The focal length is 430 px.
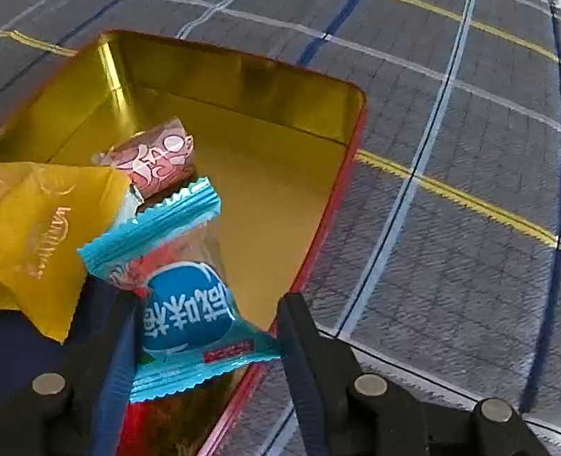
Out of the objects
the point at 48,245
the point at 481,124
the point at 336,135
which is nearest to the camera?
the point at 48,245

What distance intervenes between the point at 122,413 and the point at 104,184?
0.321 ft

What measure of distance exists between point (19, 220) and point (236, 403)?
0.098 meters

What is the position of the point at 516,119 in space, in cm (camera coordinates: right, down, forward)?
(17.7, -7.3, 27.6)

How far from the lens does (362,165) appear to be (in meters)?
0.248

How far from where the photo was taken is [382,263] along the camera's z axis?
21.4 centimetres

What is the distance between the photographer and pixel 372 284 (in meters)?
0.207

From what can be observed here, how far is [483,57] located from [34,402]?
1.230 ft

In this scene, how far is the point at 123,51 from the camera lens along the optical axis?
251mm

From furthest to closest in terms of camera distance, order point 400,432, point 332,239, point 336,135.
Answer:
point 336,135
point 332,239
point 400,432

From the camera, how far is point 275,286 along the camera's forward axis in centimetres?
20.5

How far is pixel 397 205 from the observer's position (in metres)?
0.233

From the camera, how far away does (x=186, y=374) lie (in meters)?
0.107

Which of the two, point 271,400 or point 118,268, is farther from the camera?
point 271,400

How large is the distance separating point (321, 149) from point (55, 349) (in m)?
0.182

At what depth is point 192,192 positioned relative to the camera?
119 mm

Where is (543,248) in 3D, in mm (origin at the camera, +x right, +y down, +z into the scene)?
(155, 15, 219)

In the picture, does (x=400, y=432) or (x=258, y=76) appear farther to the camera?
(x=258, y=76)

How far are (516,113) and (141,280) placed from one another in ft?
0.951

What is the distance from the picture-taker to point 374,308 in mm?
200

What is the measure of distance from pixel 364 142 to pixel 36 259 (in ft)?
0.643

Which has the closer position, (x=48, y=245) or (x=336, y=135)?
(x=48, y=245)

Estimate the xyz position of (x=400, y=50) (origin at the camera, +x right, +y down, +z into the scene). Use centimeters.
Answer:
(10.0, -13.7, 31.3)
